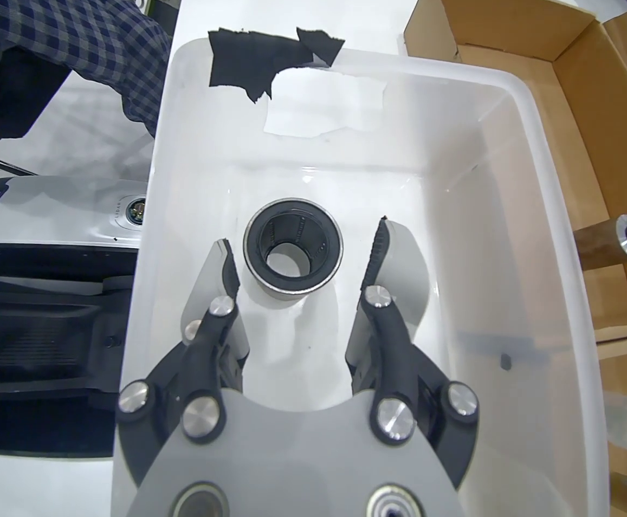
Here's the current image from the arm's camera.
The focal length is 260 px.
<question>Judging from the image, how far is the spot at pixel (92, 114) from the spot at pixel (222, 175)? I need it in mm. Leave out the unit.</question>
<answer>964</answer>
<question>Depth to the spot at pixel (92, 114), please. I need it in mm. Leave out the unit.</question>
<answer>777</answer>
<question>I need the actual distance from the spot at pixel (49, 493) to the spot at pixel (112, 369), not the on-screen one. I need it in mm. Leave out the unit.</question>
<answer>188</answer>
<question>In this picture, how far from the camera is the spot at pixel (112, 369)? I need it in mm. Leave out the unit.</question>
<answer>454</answer>
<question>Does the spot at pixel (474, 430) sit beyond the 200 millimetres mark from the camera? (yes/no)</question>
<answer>no</answer>
